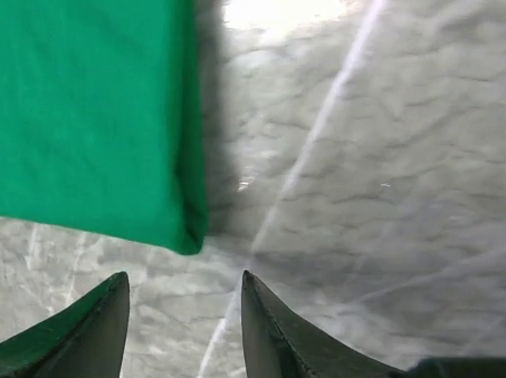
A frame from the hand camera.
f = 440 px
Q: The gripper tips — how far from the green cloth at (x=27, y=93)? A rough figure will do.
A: Roughly 10 centimeters.
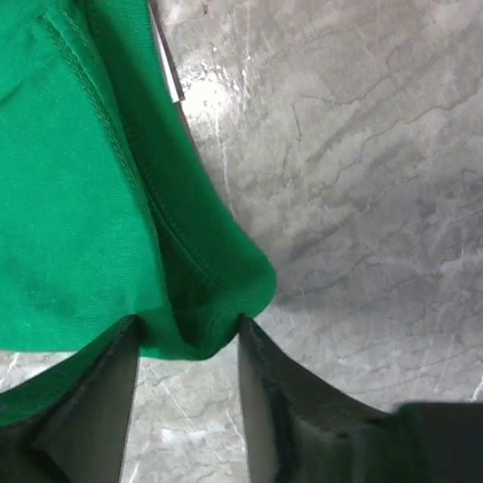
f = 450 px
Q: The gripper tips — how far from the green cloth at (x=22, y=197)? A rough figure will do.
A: Roughly 8 centimeters.
